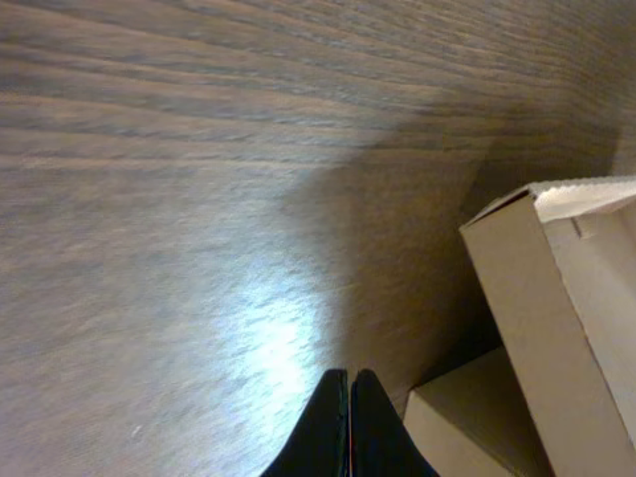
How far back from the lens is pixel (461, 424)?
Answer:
About 21.5 centimeters from the camera.
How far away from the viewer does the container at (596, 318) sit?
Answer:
It's about 22.9 centimeters away.
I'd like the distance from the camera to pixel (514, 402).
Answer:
I'd say 23.2 centimeters.
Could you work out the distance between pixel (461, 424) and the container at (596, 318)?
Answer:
Around 9.9 centimeters.
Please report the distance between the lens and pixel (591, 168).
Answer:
27.7 centimeters, roughly.
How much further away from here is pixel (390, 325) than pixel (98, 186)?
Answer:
Pixel (390, 325) is 9.2 centimeters farther back.
